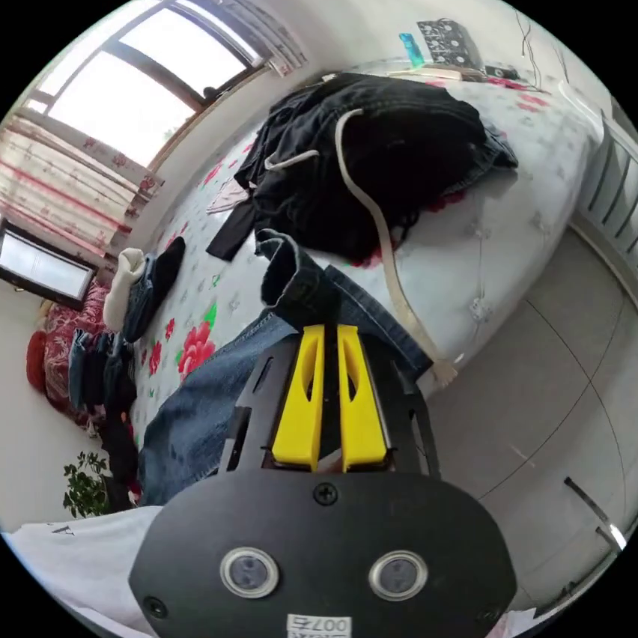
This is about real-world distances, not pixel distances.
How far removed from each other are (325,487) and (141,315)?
1.008 meters

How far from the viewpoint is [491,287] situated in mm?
195

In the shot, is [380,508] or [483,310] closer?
[380,508]

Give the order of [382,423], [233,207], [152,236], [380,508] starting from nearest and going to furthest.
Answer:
[380,508] < [382,423] < [233,207] < [152,236]

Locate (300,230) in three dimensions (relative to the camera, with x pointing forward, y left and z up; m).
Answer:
(0.314, 0.029, 0.139)

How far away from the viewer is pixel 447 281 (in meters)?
0.223

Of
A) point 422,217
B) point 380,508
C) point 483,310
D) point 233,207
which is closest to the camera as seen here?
point 380,508

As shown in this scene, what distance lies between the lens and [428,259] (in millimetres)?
243

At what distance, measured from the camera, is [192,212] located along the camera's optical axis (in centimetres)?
92.3

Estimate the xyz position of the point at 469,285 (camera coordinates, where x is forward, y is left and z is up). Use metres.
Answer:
(0.209, -0.176, 0.041)

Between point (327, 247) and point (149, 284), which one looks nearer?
point (327, 247)

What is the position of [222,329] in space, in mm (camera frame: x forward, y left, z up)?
(416, 205, -21)

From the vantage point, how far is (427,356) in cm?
21.0

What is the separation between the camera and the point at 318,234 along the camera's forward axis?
12.19 inches

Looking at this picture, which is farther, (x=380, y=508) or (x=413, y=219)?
(x=413, y=219)

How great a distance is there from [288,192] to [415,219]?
0.197 m

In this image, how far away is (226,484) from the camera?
4.3 cm

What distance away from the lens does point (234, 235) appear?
51.8 cm

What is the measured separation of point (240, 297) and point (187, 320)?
0.821 feet

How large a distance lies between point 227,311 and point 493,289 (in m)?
0.462

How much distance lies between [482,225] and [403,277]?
0.138 meters

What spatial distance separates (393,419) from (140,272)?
953 millimetres

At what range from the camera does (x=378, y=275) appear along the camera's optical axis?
0.277m
